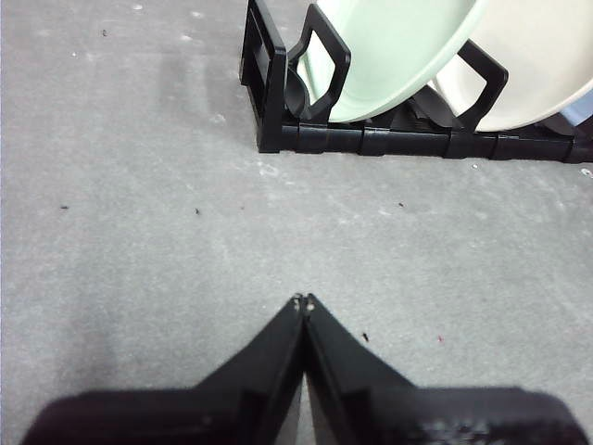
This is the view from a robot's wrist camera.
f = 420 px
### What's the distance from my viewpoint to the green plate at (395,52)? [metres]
0.318

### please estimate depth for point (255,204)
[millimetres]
280

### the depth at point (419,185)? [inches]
13.1

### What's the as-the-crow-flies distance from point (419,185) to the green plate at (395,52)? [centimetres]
10.3

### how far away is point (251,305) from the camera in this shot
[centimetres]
22.3

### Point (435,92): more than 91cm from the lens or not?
no

